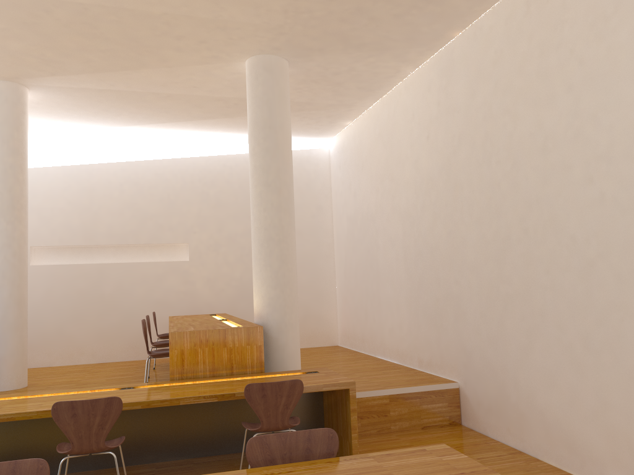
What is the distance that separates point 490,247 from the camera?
14.6 ft

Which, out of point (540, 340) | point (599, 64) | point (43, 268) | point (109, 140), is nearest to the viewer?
point (599, 64)

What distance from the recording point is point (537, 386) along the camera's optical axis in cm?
392

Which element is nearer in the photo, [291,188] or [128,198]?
[291,188]

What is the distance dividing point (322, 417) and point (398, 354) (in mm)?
1939

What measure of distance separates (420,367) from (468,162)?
2.25 metres

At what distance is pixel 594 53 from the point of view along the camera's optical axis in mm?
3342

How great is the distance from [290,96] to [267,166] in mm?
1681

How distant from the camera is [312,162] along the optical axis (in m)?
8.69

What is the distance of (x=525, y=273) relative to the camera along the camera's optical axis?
4020mm

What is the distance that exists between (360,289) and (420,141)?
2.56 m

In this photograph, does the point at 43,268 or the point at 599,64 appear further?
the point at 43,268

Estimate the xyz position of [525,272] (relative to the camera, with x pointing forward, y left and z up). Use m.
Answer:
(4.02, -1.53, -0.26)

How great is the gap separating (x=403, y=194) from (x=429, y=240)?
0.78 metres

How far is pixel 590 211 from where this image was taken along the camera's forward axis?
3396 mm

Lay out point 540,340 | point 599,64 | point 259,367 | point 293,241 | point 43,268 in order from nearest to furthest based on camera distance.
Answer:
point 599,64 → point 540,340 → point 259,367 → point 293,241 → point 43,268

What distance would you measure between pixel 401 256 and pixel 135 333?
4.02 meters

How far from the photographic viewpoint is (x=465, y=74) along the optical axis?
4777 mm

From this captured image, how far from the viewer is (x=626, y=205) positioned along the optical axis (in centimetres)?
313

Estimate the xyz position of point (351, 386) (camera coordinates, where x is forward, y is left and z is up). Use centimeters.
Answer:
(392, -25, -107)

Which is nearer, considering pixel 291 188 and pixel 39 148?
pixel 291 188

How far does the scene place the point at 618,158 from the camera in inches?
125

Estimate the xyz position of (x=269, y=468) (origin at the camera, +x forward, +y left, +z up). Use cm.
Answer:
(210, 18, -89)
